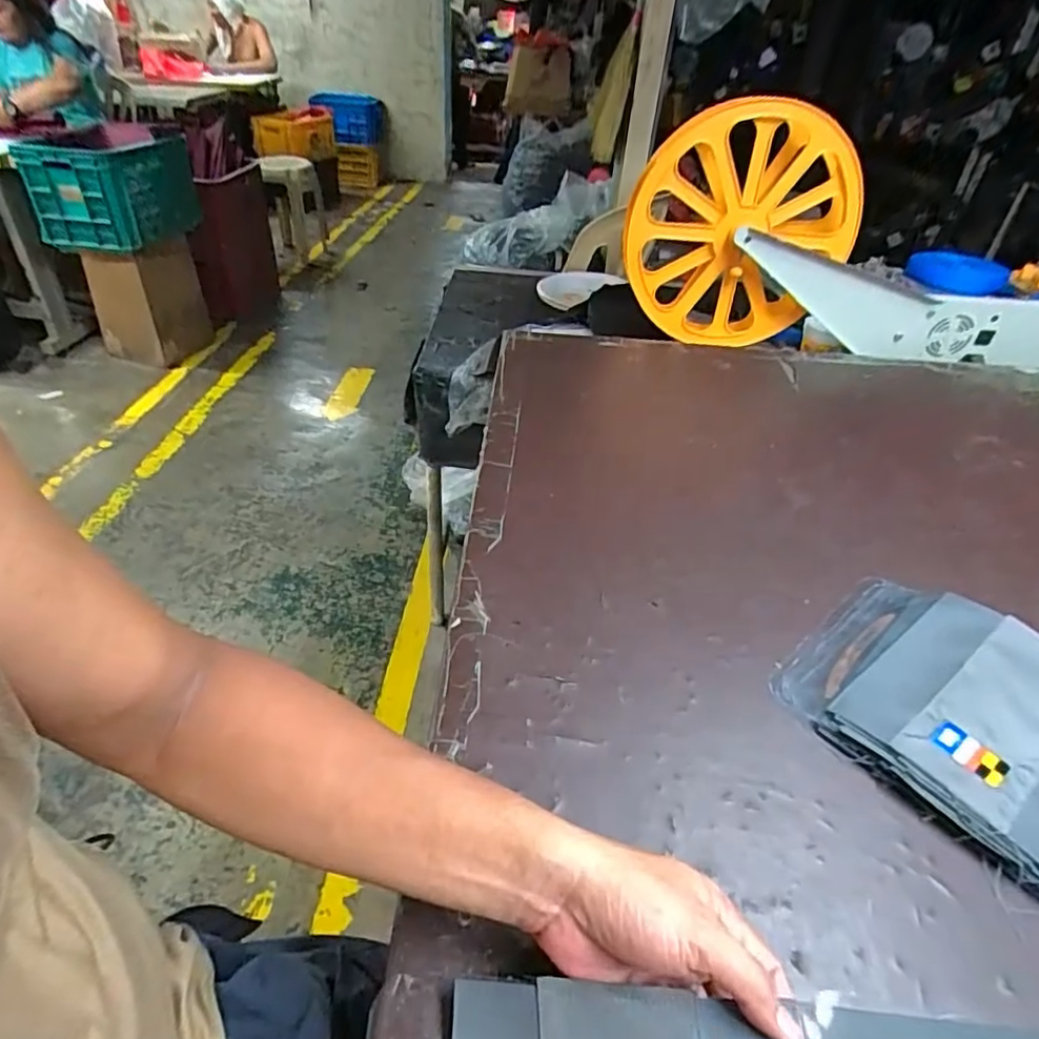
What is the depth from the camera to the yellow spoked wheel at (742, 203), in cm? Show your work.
Opposite edges: (744, 96), (742, 346)
True size parallel to the image plane ≈ 41.9 cm
Size in the image = sqrt((744 - 742)^2 + (346 - 96)^2) = 250 px
Focal length ≈ 610 px
Distance = focal length * true size / size in the image = 610 * 41.9 / 250 = 102.2 cm
